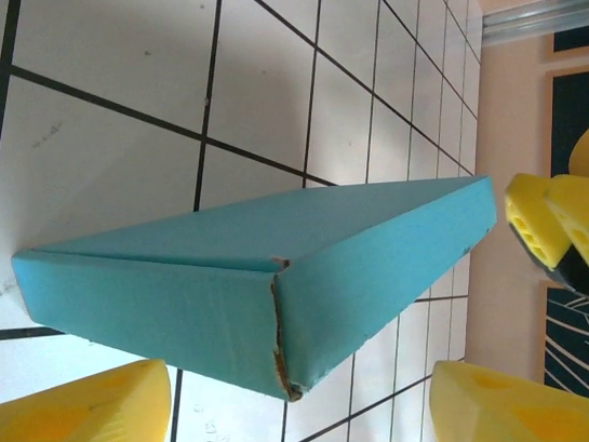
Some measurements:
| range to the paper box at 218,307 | 9.8 centimetres |
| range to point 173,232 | 16.3 centimetres |
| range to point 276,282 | 8.7 centimetres |
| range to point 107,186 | 19.3 centimetres |
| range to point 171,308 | 11.0 centimetres |
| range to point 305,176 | 31.9 centimetres |
